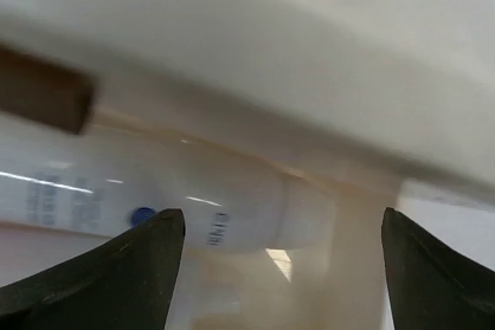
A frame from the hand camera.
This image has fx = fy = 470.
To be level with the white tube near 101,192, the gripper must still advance 0.8 inches.
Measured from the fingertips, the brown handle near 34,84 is 3.1 inches away.
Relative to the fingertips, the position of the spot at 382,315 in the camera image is lower.
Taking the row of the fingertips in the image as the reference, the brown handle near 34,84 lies above it.
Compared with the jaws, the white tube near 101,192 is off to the left.
